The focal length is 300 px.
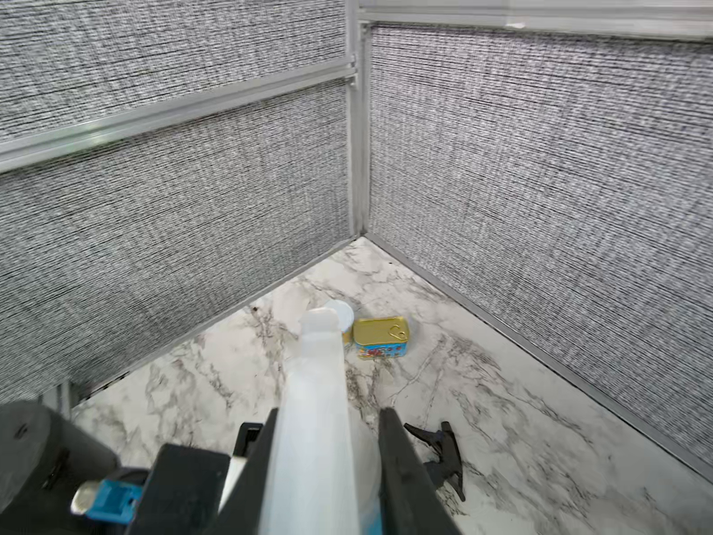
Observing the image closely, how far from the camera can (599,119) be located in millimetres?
396

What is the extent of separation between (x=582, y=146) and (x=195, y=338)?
0.725m

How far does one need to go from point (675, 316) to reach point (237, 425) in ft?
2.116

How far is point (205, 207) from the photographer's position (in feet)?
1.843

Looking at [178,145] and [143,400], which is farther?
[143,400]

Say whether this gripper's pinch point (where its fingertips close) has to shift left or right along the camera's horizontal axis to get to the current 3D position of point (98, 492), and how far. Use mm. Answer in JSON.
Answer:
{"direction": "left", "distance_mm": 91}

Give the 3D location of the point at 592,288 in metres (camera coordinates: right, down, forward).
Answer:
(0.360, 0.029, 0.491)

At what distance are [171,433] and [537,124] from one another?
2.371 ft

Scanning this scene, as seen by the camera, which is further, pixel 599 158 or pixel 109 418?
pixel 109 418

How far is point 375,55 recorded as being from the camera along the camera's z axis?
1.975ft

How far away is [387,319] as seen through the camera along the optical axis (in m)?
0.578

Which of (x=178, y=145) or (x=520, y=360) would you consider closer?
(x=178, y=145)

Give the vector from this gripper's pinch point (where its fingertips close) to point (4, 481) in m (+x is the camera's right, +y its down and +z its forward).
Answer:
(-0.137, 0.034, 0.017)

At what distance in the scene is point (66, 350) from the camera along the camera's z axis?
515 mm

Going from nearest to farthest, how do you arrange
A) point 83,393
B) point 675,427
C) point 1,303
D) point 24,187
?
point 24,187
point 1,303
point 675,427
point 83,393

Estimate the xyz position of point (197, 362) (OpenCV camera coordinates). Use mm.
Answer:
(-313, 173, 565)

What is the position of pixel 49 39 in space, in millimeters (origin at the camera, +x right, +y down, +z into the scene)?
(-381, -264, 333)

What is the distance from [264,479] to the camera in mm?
67

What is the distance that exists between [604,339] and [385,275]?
400 millimetres

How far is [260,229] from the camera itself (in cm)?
66.8

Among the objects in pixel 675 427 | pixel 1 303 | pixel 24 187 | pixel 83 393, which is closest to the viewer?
pixel 24 187

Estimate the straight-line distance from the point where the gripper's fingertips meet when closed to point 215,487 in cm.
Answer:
4.9

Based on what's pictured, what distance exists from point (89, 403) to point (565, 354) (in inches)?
33.90

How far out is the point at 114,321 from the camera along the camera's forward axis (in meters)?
0.548

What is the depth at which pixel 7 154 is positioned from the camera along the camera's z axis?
1.128 ft

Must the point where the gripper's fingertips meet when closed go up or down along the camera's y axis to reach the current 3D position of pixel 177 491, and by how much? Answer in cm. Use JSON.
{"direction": "down", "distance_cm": 2.1}

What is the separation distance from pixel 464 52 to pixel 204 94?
42.0cm
